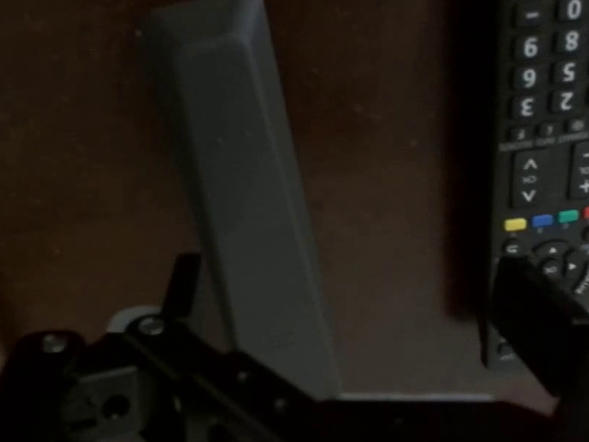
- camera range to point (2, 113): 20 centimetres
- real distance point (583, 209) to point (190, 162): 16 centimetres
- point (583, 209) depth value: 23 centimetres
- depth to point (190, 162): 19 centimetres
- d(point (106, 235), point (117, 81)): 7 centimetres
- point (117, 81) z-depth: 20 centimetres
